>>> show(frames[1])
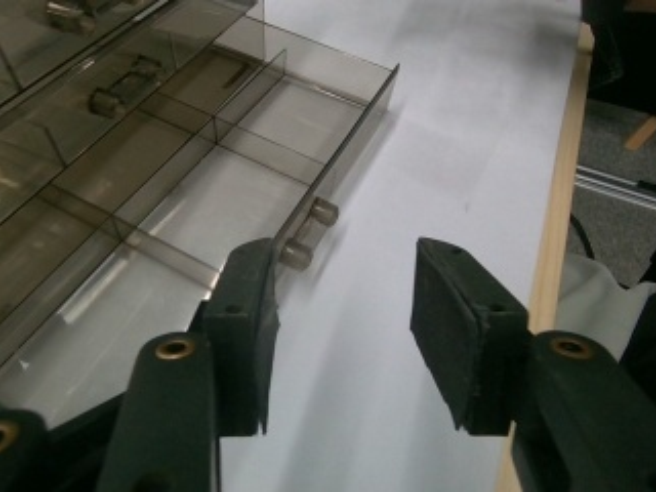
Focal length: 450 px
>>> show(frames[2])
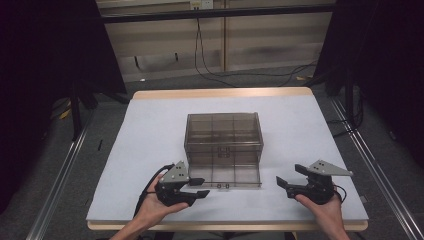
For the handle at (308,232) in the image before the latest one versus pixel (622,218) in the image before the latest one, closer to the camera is the handle at (308,232) in the image before the latest one.
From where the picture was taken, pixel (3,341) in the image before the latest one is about sixteen centimetres away.
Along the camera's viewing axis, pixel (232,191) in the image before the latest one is twenty-one centimetres out.
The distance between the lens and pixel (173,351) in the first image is seven centimetres.
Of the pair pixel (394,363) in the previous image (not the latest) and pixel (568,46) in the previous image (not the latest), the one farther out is pixel (568,46) in the previous image (not the latest).
